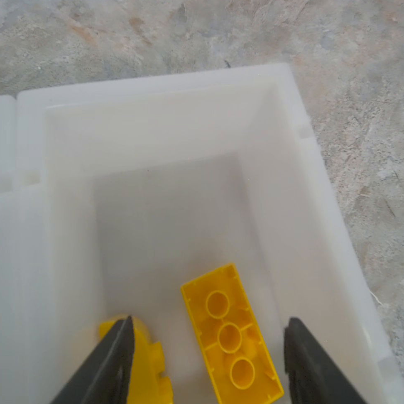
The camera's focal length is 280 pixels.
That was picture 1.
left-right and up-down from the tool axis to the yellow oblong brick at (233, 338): right by 1.4 cm and down by 5.1 cm
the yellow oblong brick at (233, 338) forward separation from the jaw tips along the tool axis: 3.4 cm
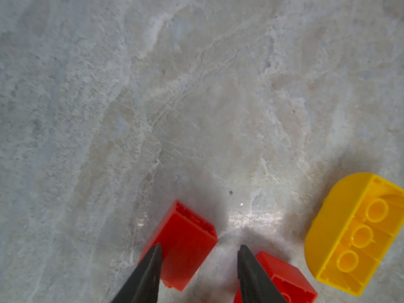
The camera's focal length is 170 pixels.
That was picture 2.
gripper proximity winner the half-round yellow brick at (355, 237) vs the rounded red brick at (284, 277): the rounded red brick
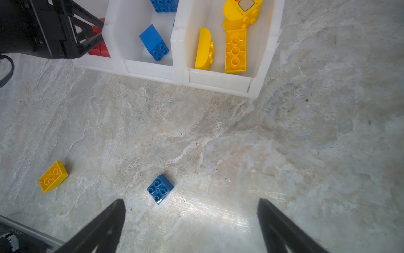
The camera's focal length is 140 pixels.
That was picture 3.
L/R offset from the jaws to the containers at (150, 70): left by 6.6 cm
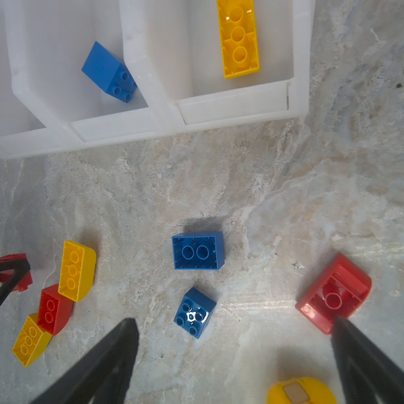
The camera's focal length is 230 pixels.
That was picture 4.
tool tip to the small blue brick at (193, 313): 15.2 cm
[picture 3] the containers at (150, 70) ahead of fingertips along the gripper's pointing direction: 19.4 cm
